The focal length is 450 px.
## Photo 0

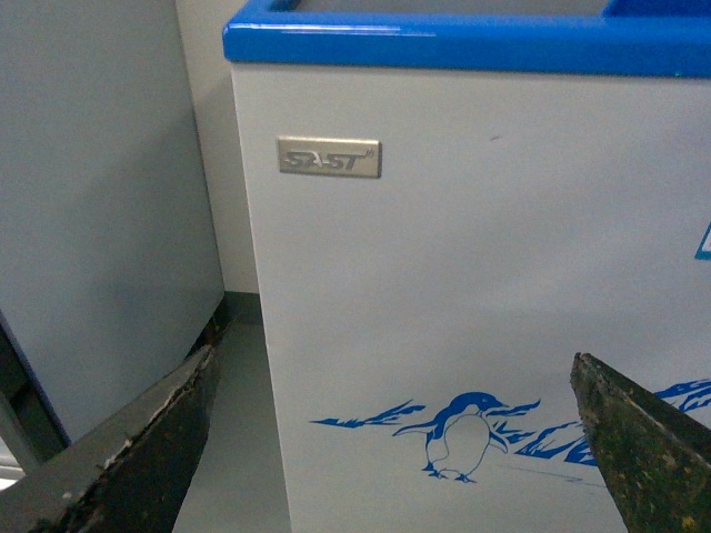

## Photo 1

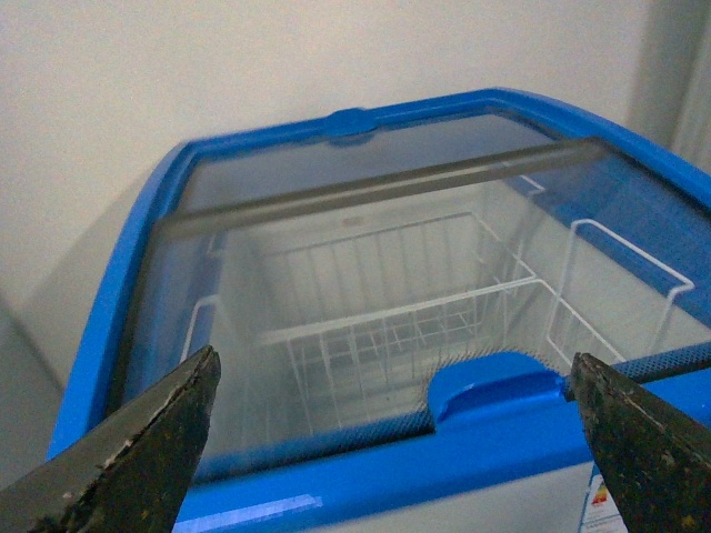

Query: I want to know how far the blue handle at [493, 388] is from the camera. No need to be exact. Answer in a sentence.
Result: The blue handle at [493, 388] sits about 250 millimetres away.
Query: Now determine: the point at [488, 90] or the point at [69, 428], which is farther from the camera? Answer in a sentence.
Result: It would be the point at [488, 90].
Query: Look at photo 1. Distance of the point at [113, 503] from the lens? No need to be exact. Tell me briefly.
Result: 64 millimetres, roughly.
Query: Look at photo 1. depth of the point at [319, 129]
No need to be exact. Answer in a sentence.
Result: That's 663 millimetres.
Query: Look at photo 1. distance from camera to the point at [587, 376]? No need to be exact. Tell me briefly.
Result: Approximately 96 millimetres.
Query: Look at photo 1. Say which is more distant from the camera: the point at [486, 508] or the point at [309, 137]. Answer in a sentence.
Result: The point at [309, 137] is the more distant one.
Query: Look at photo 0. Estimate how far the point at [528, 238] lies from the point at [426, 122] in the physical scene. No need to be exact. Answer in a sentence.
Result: It comes to 107 millimetres.
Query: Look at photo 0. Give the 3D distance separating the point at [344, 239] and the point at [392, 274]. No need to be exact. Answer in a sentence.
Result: That's roughly 46 millimetres.
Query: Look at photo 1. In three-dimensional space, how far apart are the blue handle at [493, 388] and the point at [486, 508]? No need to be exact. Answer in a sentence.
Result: The distance is about 68 millimetres.
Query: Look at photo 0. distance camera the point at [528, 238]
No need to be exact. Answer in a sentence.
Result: The camera is 307 millimetres from the point at [528, 238].
